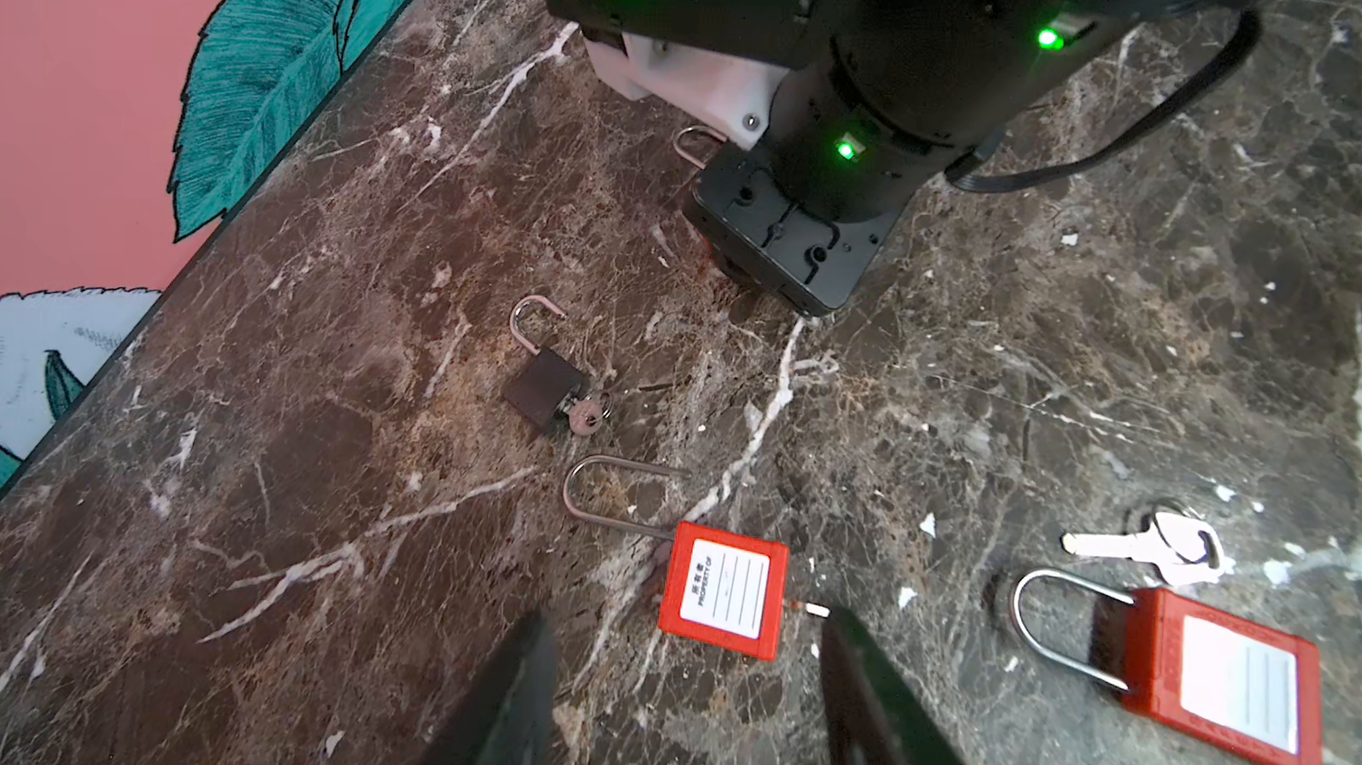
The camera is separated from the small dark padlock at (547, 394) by 27.8 centimetres.
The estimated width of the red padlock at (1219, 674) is 3.9 centimetres.
